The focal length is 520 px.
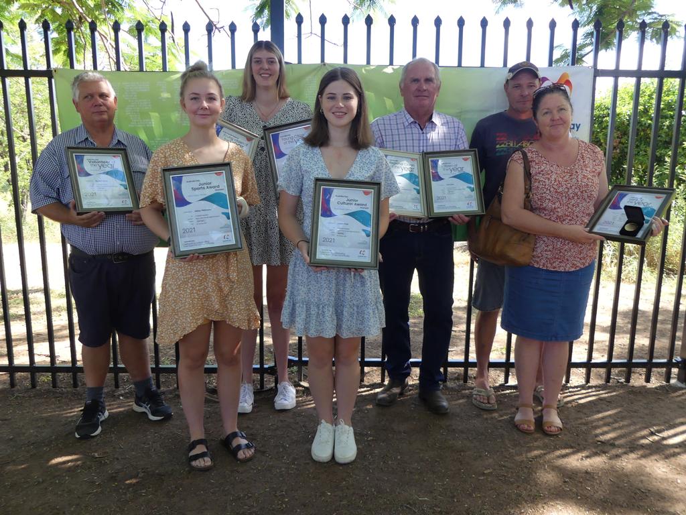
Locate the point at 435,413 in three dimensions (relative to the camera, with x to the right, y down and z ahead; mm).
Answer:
(689, 1156, 3855)

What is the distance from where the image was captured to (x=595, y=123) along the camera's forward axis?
37.5 ft

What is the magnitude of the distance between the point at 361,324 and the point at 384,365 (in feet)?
4.54

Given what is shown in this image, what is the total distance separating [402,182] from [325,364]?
1324mm

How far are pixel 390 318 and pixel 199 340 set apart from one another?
147 centimetres

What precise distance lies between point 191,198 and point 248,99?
1154mm

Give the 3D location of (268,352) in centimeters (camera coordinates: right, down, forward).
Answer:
(-79, 101, 554)

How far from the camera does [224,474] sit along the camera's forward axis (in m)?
3.08

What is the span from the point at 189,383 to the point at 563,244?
97.8 inches

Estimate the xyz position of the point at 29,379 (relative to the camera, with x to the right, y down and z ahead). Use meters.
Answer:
(-2.74, 1.06, 4.54)

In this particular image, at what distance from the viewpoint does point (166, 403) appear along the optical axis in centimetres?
408

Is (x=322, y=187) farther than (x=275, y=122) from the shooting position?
No

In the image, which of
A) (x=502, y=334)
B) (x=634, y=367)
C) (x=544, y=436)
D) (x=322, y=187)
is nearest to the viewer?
(x=322, y=187)

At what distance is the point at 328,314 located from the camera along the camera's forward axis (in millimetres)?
3002

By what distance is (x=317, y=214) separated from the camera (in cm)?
285

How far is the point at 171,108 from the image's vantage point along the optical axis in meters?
4.13

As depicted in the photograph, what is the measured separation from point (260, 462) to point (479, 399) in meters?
1.76

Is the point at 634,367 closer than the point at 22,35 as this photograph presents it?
No

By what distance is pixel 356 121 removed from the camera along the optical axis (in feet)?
10.1

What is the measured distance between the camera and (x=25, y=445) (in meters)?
3.44

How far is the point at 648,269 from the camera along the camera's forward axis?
30.0 feet

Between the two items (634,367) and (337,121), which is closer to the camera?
(337,121)

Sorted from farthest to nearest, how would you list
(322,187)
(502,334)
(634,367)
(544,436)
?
(502,334) → (634,367) → (544,436) → (322,187)
